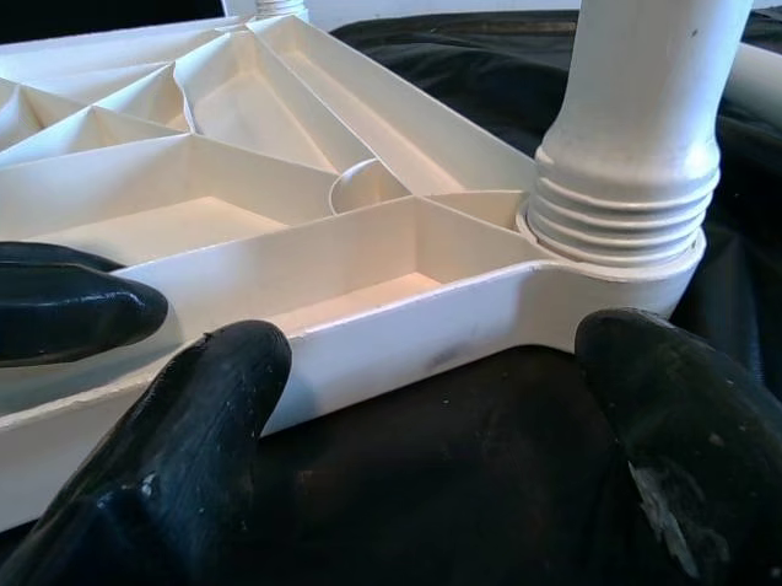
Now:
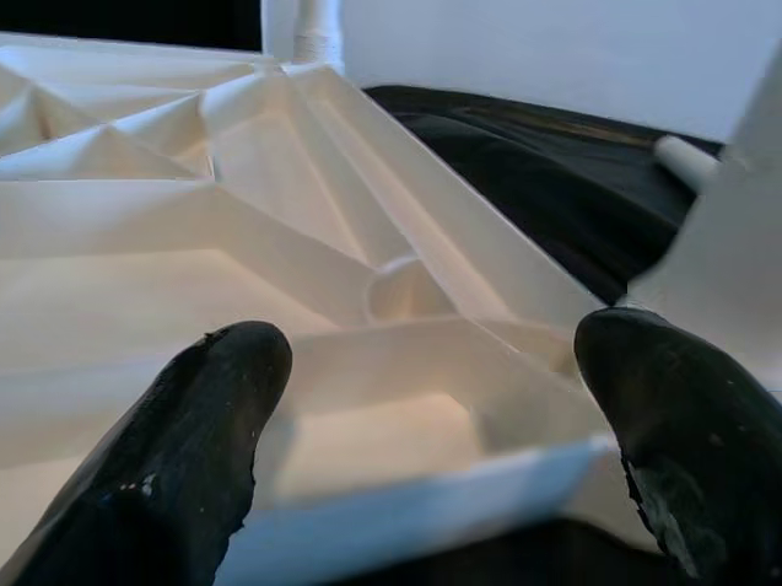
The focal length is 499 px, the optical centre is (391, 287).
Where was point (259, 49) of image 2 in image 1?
[222, 14]
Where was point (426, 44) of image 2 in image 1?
out of view
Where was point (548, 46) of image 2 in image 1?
out of view
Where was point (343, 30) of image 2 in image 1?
out of view
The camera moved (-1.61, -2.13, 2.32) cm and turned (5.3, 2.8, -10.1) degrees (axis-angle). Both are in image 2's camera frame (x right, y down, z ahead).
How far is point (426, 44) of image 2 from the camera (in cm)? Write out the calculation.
In image 1: out of view, so can't triangulate
Estimated depth ≈ 50.7 cm
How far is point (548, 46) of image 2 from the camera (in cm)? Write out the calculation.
In image 1: out of view, so can't triangulate
Estimated depth ≈ 50.1 cm
